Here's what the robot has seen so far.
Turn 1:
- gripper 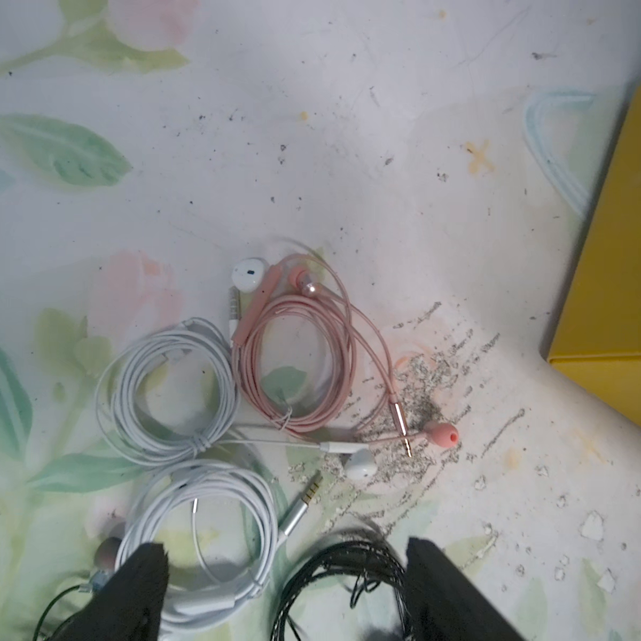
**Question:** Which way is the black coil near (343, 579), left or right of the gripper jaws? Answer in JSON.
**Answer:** {"answer": "right"}

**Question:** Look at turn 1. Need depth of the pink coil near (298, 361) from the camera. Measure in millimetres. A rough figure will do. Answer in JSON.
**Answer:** {"answer_mm": 180}

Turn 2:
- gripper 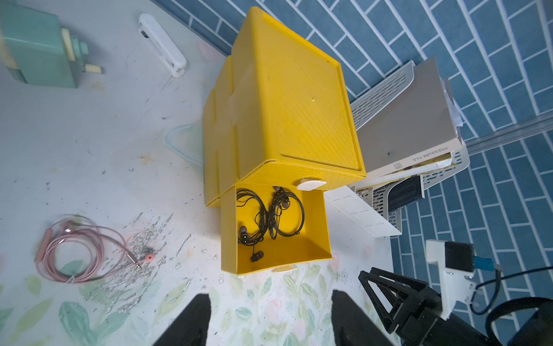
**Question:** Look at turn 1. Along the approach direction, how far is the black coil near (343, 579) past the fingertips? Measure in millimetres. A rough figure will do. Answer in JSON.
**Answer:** {"answer_mm": 49}

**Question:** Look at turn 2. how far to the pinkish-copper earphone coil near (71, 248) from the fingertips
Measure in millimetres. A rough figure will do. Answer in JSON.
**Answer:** {"answer_mm": 312}

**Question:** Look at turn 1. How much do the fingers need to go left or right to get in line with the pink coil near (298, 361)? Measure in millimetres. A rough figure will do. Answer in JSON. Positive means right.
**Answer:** {"right_mm": 7}

